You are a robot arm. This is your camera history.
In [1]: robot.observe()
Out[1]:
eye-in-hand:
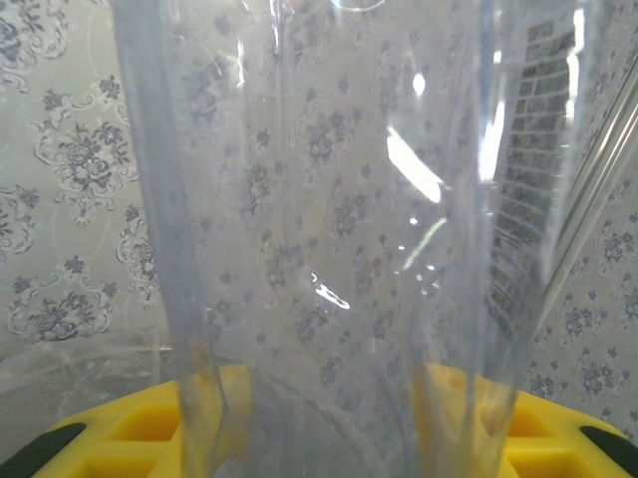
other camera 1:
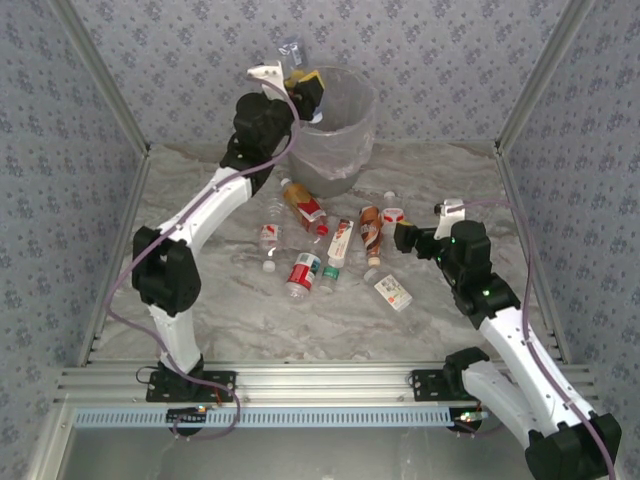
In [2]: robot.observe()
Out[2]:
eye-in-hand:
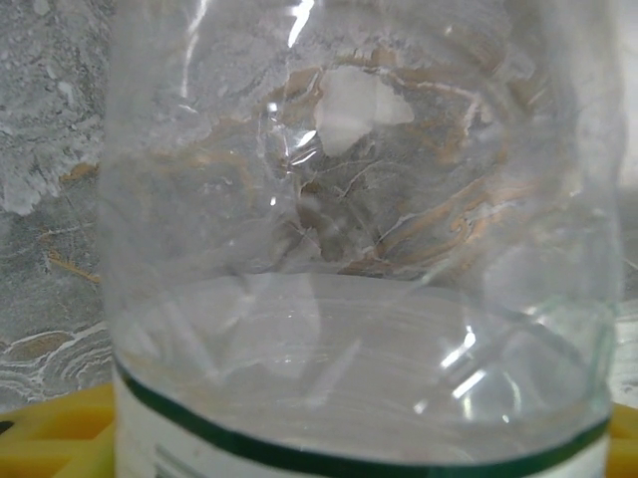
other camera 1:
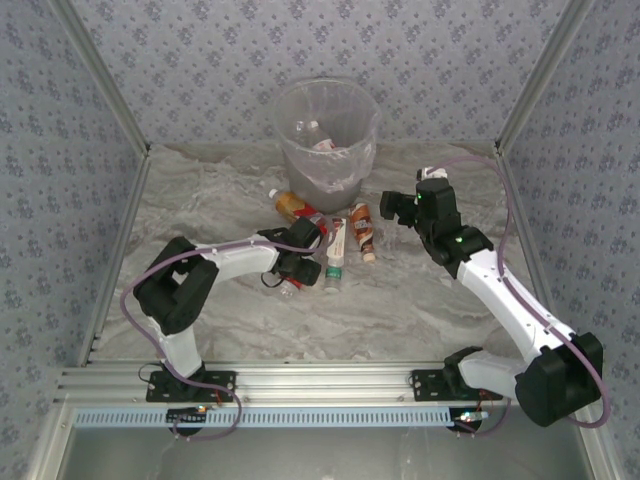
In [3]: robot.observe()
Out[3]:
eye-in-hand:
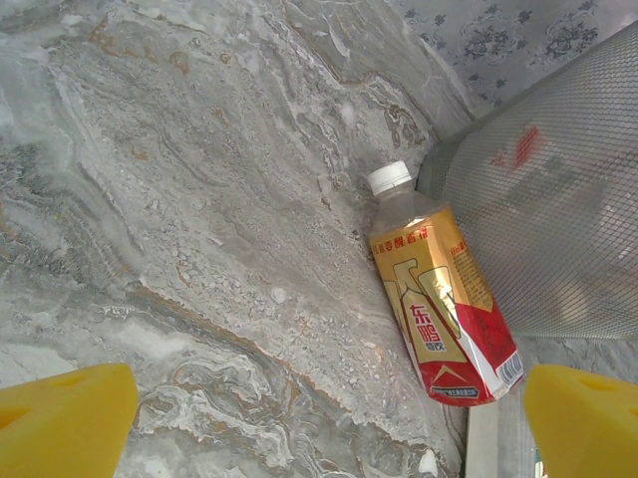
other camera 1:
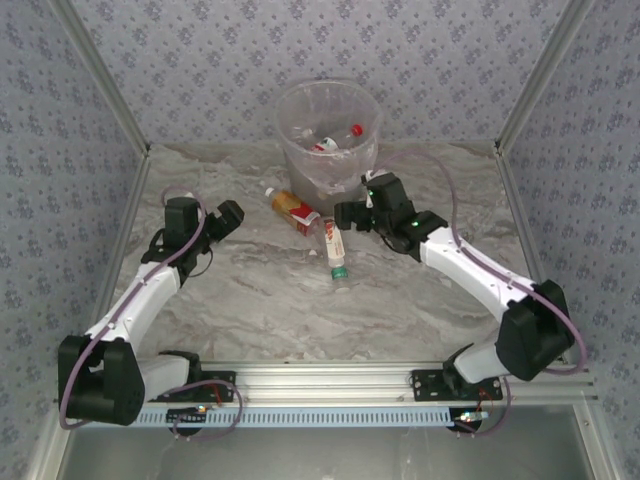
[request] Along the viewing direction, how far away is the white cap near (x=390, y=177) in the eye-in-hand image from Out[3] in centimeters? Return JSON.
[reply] {"value_cm": 28.4}
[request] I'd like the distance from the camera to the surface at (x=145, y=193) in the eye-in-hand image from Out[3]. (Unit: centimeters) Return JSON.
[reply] {"value_cm": 22.5}
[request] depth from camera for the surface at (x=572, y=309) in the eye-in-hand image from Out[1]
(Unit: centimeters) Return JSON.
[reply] {"value_cm": 62.3}
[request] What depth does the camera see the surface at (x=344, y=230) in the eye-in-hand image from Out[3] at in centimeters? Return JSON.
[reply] {"value_cm": 30.4}
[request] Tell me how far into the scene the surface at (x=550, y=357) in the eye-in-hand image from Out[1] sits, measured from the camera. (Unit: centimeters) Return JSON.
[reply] {"value_cm": 64.0}
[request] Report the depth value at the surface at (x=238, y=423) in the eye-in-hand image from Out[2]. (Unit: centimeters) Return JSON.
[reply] {"value_cm": 8.3}
